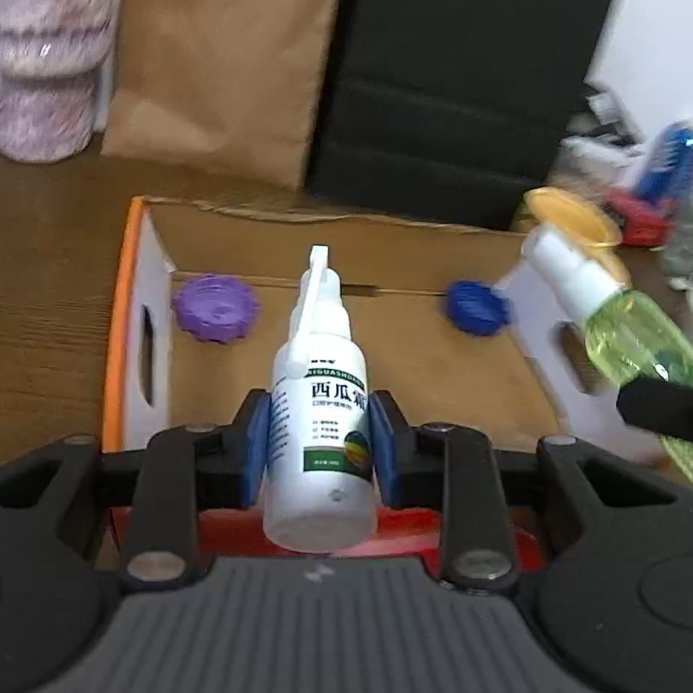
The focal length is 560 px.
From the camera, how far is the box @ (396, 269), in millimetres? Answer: around 439 millimetres
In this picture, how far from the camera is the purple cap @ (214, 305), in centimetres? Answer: around 36.1 centimetres
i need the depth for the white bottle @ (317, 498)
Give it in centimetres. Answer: around 11.6 centimetres
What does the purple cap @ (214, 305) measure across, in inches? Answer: around 2.2 inches
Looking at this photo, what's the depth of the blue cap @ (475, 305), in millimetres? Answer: around 432 millimetres
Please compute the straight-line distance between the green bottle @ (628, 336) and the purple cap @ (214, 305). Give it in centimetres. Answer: around 25.9 centimetres
